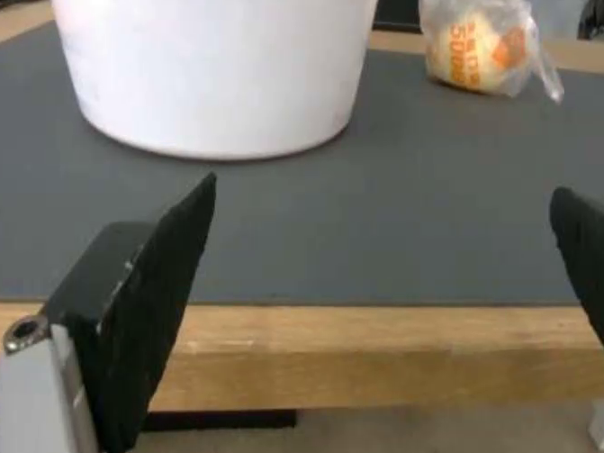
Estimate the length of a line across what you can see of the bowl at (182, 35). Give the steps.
True span ≈ 18.5 cm
Edges: (57, 23), (366, 53)
Span in the image = √((366 - 57)² + (53 - 23)²) = 310 px
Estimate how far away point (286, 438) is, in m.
1.083
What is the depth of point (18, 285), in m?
0.169
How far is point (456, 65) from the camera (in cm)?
41.9
